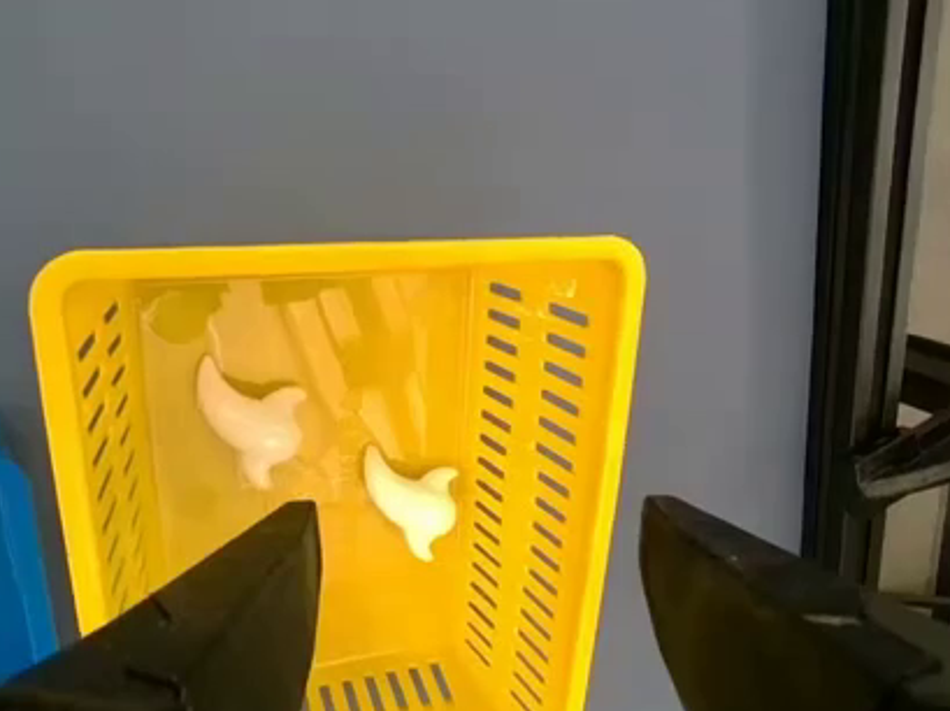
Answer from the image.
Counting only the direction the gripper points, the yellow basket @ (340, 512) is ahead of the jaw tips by 9.4 cm.
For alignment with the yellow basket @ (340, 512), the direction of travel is left.
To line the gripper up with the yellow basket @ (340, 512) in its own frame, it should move 2.9 cm left and 4.5 cm down.
